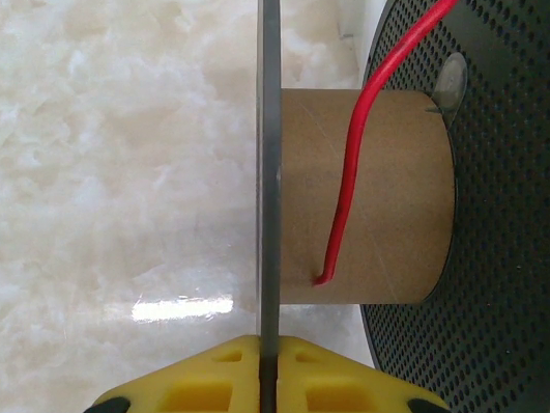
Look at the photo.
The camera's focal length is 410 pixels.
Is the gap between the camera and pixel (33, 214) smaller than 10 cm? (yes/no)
No.
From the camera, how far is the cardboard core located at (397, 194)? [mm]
Roughly 125 mm.
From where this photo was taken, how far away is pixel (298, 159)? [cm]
Roughly 12.8 cm.
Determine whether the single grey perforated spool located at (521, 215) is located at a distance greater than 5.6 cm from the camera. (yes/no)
Yes.
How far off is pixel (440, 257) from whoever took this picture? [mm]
Roughly 129 mm.
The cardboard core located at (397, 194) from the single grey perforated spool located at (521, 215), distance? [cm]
Roughly 3.6 cm.
